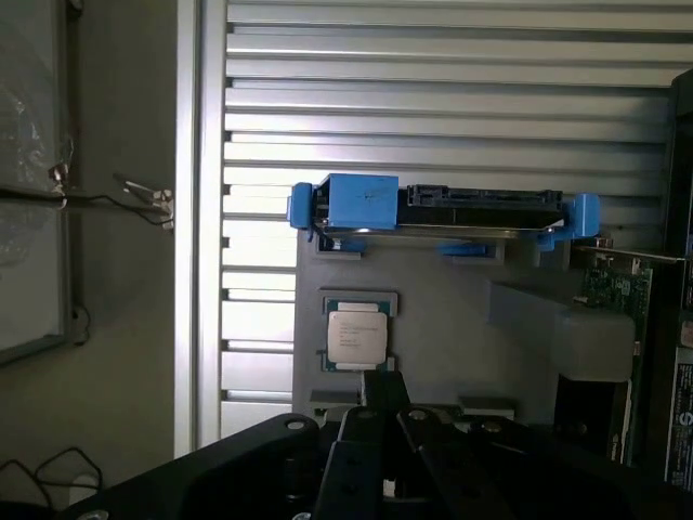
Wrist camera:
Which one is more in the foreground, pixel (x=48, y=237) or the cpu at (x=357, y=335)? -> cpu at (x=357, y=335)
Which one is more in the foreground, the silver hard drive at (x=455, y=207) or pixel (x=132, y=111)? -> silver hard drive at (x=455, y=207)
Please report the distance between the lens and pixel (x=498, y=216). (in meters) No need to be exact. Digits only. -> 0.17
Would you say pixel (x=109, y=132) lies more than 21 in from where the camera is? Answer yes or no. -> Yes
